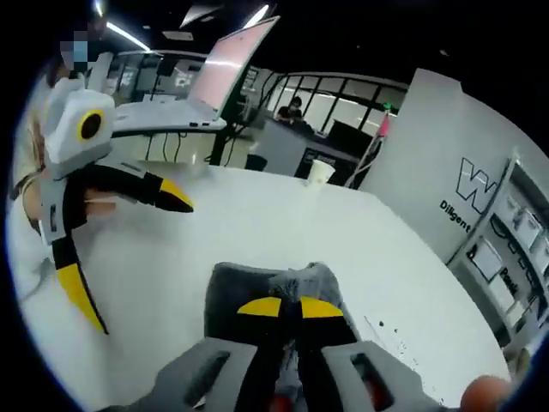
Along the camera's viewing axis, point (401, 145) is 2.01 metres out.
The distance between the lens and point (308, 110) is 4.53 metres.
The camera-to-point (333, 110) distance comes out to 3.81 metres.
